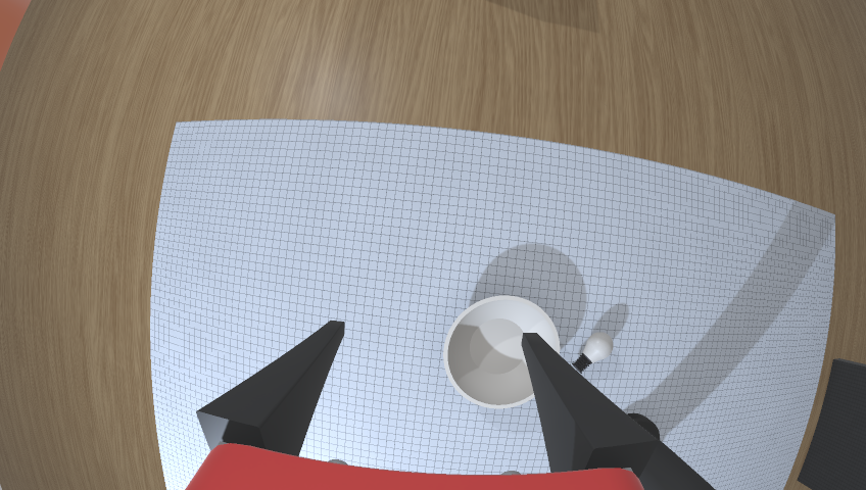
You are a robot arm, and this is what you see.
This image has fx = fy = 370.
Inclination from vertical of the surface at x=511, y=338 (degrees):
90
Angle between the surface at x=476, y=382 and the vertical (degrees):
43
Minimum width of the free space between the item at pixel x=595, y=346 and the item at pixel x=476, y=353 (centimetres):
2.9
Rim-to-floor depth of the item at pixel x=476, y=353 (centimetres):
3.4
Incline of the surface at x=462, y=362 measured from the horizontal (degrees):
46
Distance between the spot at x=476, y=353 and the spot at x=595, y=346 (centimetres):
13.1
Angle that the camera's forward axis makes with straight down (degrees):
3
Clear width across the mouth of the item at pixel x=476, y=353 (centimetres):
11.1
